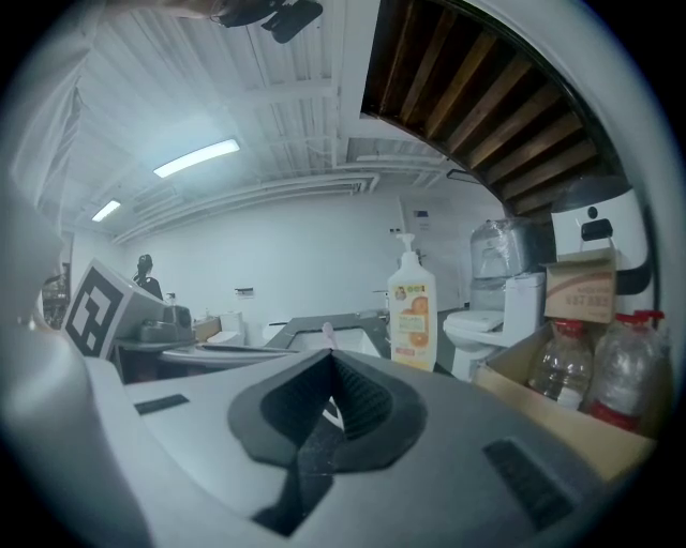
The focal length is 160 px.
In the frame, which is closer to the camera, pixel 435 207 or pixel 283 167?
pixel 283 167

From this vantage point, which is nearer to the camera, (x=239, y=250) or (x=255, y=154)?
(x=255, y=154)

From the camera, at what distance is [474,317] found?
31.44 inches

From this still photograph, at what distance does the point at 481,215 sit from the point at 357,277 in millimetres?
2907

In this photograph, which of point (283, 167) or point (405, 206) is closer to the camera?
point (283, 167)

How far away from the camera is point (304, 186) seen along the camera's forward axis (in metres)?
2.166

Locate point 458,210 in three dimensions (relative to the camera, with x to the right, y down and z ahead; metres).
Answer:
(2.239, -1.191, 2.596)

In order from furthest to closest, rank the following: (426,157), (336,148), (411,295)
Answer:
(426,157) → (336,148) → (411,295)

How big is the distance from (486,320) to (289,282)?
2280mm

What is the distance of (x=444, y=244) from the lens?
253.6 centimetres

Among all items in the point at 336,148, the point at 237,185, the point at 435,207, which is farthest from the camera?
the point at 435,207

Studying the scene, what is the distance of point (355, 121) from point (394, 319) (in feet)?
6.293

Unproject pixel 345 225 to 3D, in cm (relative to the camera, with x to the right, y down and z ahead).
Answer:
(7.3, -73.6, 246.4)

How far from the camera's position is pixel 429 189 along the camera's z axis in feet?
8.544

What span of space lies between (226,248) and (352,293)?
2.170 meters

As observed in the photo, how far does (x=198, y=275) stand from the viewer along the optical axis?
89.88 inches

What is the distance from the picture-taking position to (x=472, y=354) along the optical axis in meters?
0.757

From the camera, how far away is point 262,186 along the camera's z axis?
2.012 metres

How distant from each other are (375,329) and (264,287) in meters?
2.141

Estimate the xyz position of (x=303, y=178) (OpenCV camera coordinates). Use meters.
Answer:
(-0.518, -1.322, 2.055)

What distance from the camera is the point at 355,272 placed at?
94.99 inches

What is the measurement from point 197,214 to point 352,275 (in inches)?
115.00

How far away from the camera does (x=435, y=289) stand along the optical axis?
0.927 ft
